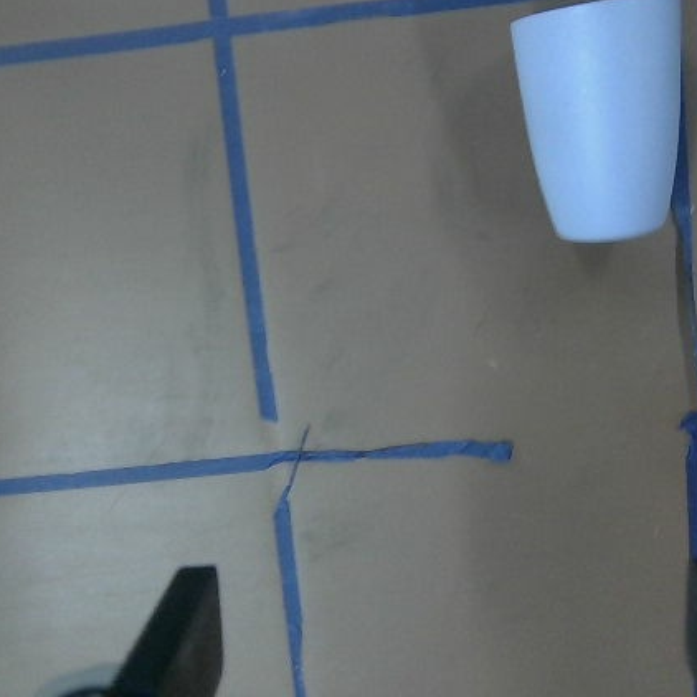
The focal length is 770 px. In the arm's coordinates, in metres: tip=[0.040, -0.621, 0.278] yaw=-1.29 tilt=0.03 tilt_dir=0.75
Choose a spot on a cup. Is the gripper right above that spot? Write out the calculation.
Cup: pixel (598, 65)
Where the gripper would land: (423, 368)
Offset right in the picture ≈ 0.078 m
Offset up in the picture ≈ 0.147 m
Picture right, in the arm's axes = (cos(yaw), sin(yaw)) = (cos(-1.29), sin(-1.29)) = (0.277, -0.961)
Picture up, in the arm's axes = (-sin(yaw), cos(yaw)) = (0.961, 0.277)
Move = offset right * picture right + offset up * picture up = 0.078 * (0.277, -0.961) + 0.147 * (0.961, 0.277) = (0.163, -0.034) m
New position = tip + move = (0.040, -0.621) + (0.163, -0.034) = (0.203, -0.655) m
Distance to move = sqrt(0.163^2 + (-0.034)^2) = 0.167 m
Lined up (within 0.02 m)? 0.167 >= 0.02, so no
